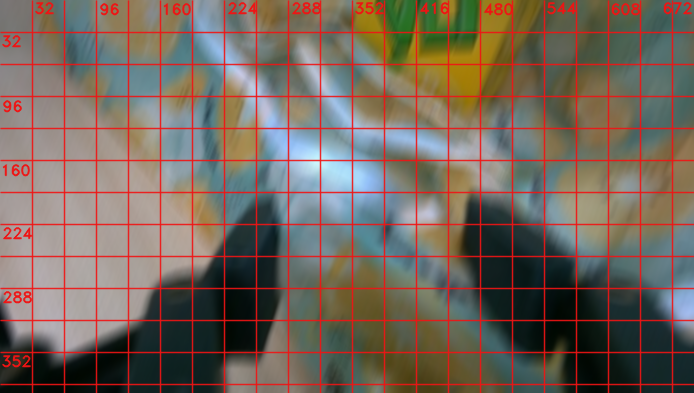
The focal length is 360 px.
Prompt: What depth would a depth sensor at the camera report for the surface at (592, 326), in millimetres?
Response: 59

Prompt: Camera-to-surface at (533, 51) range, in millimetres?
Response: 187

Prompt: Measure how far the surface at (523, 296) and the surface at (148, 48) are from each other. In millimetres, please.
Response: 177

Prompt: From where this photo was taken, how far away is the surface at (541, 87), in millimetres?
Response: 180

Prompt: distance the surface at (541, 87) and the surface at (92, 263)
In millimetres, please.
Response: 221

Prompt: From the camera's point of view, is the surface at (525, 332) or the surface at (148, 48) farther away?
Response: surface at (148, 48)

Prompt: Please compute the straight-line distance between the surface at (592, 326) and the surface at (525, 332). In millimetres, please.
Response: 16

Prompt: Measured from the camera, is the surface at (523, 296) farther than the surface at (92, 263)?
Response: Nope.

